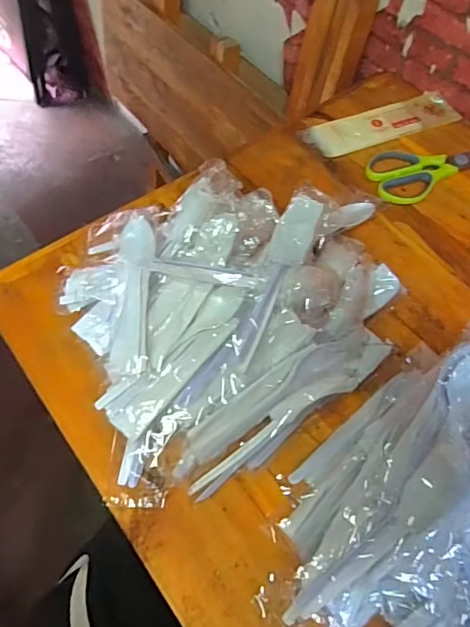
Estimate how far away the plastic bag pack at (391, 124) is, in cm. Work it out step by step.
Edge pixels: (311, 146), (450, 105)
Real size ≈ 18.5 cm
Size in the image = √((450 - 311)² + (146 - 105)²) = 145 px
Focal length ≈ 490 px
Distance from the camera = focal length · real size / size in the image = 490 · 18.5 / 145 = 62.5 cm
